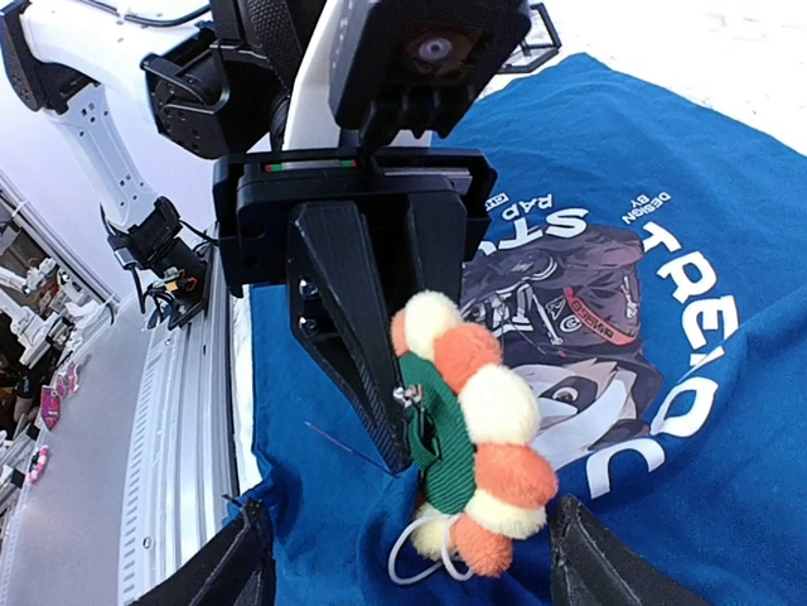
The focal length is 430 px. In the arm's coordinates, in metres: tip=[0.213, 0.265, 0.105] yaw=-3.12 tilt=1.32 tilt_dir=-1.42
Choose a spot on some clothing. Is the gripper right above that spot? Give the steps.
Clothing: pixel (660, 350)
Where the gripper would land: (420, 528)
Offset right in the image ≈ 0.089 m
Offset up in the image ≈ 0.076 m
Image right, in the arm's axes = (cos(yaw), sin(yaw)) = (cos(-3.12), sin(-3.12)) = (-1.000, -0.022)
Image up, in the arm's axes = (-sin(yaw), cos(yaw)) = (0.022, -1.000)
Move = offset right × image right + offset up × image up = 0.089 × (-1.000, -0.022) + 0.076 × (0.022, -1.000) = (-0.087, -0.078) m
Target = tip + move = (0.213, 0.265) + (-0.087, -0.078) = (0.126, 0.187) m
Length of the move = √((-0.087)² + (-0.078)²) = 0.117 m
Lined up (within 0.02 m)? 0.117 ≥ 0.02, so no
